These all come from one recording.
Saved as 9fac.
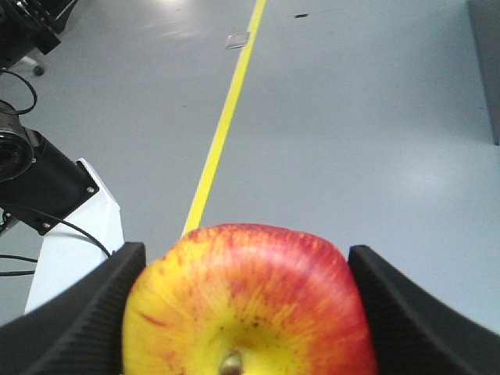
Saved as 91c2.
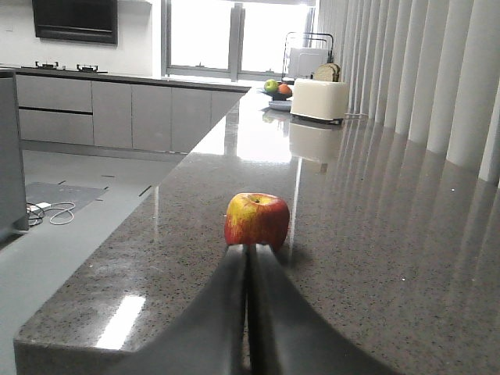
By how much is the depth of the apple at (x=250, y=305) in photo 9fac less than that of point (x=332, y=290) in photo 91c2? 0.9 feet
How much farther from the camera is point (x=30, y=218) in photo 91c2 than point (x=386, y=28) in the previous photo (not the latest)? 2.7 feet
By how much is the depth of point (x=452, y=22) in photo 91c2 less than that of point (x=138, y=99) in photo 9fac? 3.2 feet
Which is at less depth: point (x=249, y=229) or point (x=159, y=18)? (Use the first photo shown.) point (x=249, y=229)
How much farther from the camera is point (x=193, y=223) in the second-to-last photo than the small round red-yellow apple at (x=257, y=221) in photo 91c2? 3.5 feet
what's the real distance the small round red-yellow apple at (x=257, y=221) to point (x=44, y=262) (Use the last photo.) approximately 6.7 feet
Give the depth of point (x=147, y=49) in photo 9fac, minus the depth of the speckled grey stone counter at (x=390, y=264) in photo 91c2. 6.3 feet
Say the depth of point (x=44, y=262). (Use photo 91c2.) approximately 6.8 feet
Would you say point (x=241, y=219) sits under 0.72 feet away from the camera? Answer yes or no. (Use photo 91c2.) no
